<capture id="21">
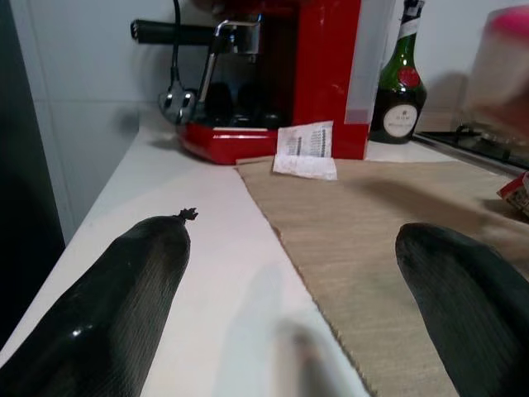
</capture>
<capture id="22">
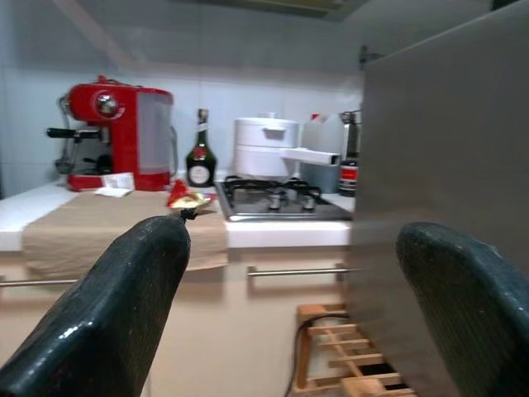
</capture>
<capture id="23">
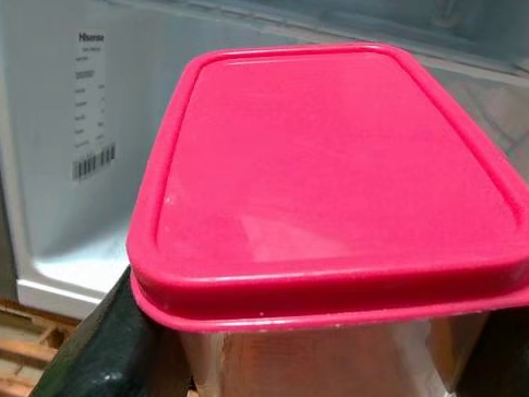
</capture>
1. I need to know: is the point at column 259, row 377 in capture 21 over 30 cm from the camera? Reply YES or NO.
NO
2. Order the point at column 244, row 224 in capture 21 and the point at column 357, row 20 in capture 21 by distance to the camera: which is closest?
The point at column 244, row 224 in capture 21
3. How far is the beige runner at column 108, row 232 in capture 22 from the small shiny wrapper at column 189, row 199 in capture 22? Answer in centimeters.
17.1 cm
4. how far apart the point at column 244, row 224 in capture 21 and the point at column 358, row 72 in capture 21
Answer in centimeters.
25.9 cm
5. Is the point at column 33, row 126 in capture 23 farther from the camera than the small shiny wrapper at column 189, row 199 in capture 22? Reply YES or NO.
NO
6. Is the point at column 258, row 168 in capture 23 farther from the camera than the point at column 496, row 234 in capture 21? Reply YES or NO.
NO
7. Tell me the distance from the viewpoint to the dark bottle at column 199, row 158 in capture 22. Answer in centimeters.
102.1 cm
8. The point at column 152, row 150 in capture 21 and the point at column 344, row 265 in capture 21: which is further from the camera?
The point at column 152, row 150 in capture 21
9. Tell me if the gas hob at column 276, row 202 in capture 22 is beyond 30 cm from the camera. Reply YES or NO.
YES
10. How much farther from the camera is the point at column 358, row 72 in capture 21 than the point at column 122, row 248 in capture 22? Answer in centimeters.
33.3 cm
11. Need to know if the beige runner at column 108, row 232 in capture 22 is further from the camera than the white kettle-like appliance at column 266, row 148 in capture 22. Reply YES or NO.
NO
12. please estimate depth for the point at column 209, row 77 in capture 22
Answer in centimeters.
109.5 cm
